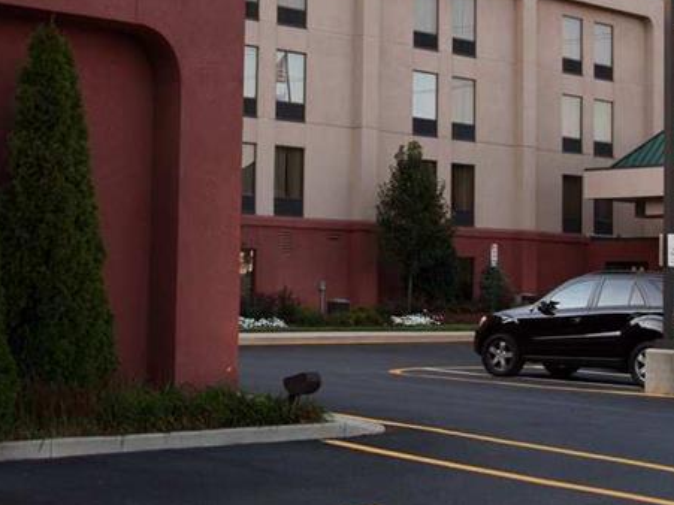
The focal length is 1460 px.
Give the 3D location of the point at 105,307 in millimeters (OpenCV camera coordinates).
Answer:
(-2259, 533, 14182)

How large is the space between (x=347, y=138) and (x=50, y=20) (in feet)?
106

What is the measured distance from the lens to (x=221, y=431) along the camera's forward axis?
1395 cm

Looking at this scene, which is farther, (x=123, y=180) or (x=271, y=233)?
(x=271, y=233)

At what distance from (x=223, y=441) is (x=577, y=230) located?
41588 mm

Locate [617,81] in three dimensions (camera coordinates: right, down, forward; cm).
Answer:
(1068, -653, 5596)

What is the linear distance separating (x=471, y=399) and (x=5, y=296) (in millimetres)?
8253

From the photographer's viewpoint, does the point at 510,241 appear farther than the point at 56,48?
Yes

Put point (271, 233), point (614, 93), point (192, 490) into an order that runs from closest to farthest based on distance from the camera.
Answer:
1. point (192, 490)
2. point (271, 233)
3. point (614, 93)

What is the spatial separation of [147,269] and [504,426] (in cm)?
440

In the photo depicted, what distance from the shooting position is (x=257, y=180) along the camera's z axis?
43.9 meters

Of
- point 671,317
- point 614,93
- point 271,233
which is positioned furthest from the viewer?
point 614,93

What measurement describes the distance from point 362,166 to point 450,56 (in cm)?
594

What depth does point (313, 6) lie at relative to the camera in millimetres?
45141

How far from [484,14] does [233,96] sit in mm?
36199

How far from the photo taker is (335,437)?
48.8 ft

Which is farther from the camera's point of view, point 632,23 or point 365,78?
point 632,23

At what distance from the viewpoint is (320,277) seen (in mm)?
45587

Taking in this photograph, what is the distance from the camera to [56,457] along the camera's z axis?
41.4ft

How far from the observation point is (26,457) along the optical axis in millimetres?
12495

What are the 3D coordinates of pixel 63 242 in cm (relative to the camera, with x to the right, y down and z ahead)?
(-259, -9, 1372)

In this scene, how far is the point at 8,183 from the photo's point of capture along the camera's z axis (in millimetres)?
13790

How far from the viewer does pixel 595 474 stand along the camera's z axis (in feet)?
42.5
